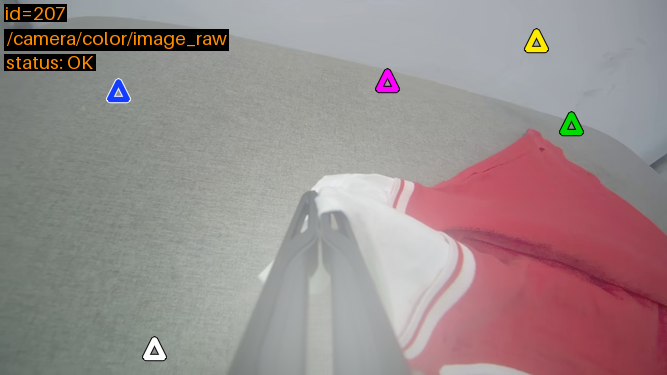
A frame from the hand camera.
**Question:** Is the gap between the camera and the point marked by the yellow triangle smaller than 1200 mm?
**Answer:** yes

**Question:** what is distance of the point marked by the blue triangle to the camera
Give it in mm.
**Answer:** 237 mm

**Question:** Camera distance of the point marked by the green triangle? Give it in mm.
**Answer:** 468 mm

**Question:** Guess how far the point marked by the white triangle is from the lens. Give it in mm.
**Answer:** 128 mm

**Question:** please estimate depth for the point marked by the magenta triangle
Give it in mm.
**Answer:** 388 mm

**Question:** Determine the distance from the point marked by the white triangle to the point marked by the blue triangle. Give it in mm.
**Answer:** 233 mm

